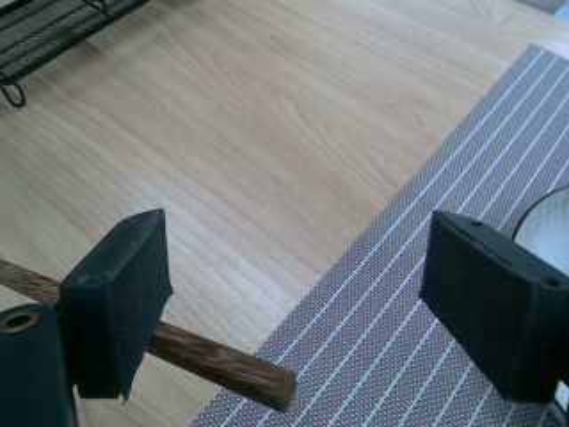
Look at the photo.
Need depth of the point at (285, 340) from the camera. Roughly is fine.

Roughly 21 cm.

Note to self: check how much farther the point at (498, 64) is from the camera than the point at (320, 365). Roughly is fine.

Roughly 14 cm.

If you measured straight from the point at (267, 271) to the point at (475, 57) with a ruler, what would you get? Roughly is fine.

Roughly 28 cm.

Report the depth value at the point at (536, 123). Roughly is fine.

Roughly 31 cm.

